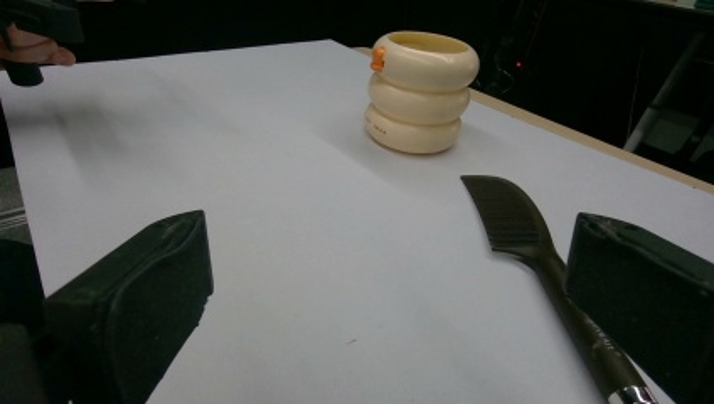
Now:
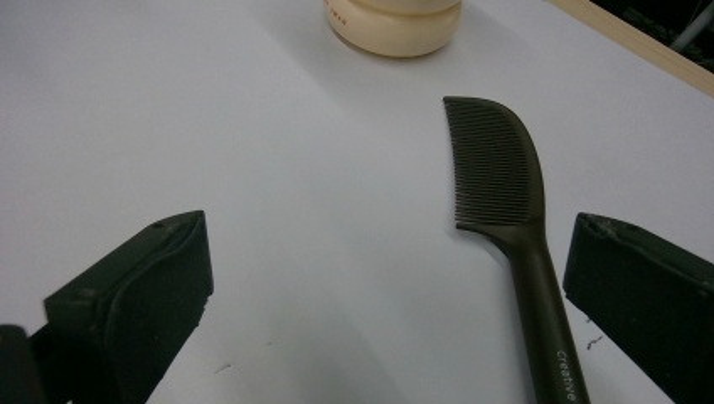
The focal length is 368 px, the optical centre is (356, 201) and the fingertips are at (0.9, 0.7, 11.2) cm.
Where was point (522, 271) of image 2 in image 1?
[548, 277]
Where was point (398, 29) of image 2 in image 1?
[421, 135]
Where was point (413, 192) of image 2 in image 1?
[454, 232]
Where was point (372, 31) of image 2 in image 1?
[404, 137]
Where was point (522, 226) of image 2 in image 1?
[537, 245]
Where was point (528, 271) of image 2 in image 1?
[553, 276]
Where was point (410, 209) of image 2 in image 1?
[455, 242]
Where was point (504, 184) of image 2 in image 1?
[516, 220]
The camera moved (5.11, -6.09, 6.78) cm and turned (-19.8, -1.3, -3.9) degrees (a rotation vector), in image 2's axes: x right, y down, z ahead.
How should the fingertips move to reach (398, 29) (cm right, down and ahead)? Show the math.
In image 1: (421, 135)
Lens distortion: small
With the camera's turn undone = (421, 135) rotated by (19.8, 1.3, 3.9) degrees = (449, -6)
Shift in x = 449 - 398 = 51 px
Pixels from centre = 449 - 356 = 93 px
Depth = (focal length * move right - pixels from centre * move ahead) / shift = (368 * 5.11 - 93 * 6.78) / 51 = (1880.48 - 630.54) / 51 = 1249.94 / 51 = 24.5 cm
Right of the camera = (x - centre x) * depth / focal length = (398 - 356) * 24.5 / 368 = 2.8 cm
Down from the camera = (y - centre y) * depth / focal length = (29 - 201) * 24.5 / 368 = -11.5 cm
From the fingertips = (right, down, depth) - fingertips = (2.8, -11.5, 24.5) - (0.9, 0.7, 11.2) = (1.9, -12.2, 13.3) cm
Between the fingers? no
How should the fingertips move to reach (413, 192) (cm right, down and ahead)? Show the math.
In image 1: (454, 232)
Lens distortion: small
With the camera's turn undone = (454, 232) rotated by (19.8, 1.3, 3.9) degrees = (468, 110)
Shift in y = 110 - 192 = -82 px
Pixels from centre = 110 - 201 = -91 px
Depth = (focal length * move down - pixels from centre * move ahead) / shift = (368 * (-6.09) - (-91) * 6.78) / (-82) = (-2241.12 - (-616.98)) / (-82) = -1624.14 / (-82) = 19.8 cm
Right of the camera = (x - centre x) * depth / focal length = (413 - 356) * 19.8 / 368 = 3.1 cm
Down from the camera = (y - centre y) * depth / focal length = (192 - 201) * 19.8 / 368 = -0.5 cm
From the fingertips = (right, down, depth) - fingertips = (3.1, -0.5, 19.8) - (0.9, 0.7, 11.2) = (2.2, -1.2, 8.6) cm
Between the fingers? no
